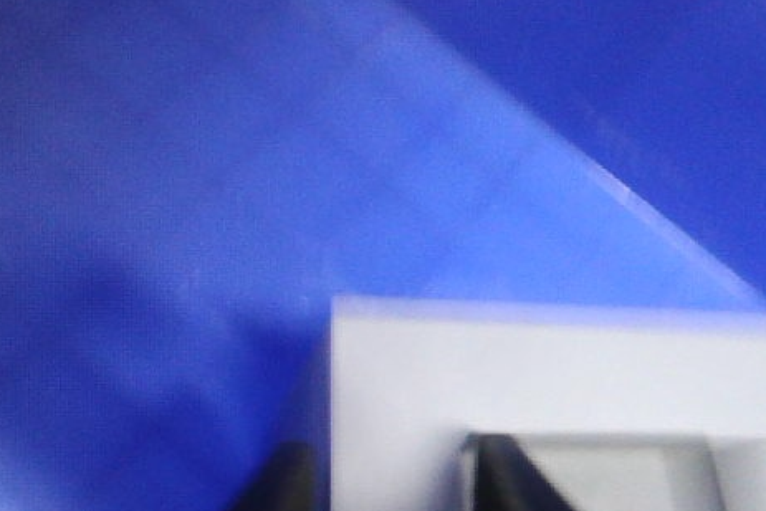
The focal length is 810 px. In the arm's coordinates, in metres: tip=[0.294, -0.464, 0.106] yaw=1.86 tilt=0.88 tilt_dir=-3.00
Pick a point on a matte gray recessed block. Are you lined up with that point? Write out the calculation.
Matte gray recessed block: at (594, 473)
Where the gripper would land, going straight down: (384, 504)
Gap right in the picture ≈ 0.045 m
Gap up in the picture ≈ 0.012 m
Picture right, in the arm's axes = (cos(yaw), sin(yaw)) = (cos(1.86), sin(1.86)) = (-0.285, 0.958)
Picture up, in the arm's axes = (-sin(yaw), cos(yaw)) = (-0.958, -0.285)
Move = gap right * picture right + gap up * picture up = 0.045 * (-0.285, 0.958) + 0.012 * (-0.958, -0.285) = (-0.024, 0.040) m
Target = tip + move = (0.294, -0.464) + (-0.024, 0.040) = (0.270, -0.424) m
Length of the move = sqrt((-0.024)^2 + 0.040^2) = 0.047 m
Lined up (within 0.02 m)? 0.047 >= 0.02, so no
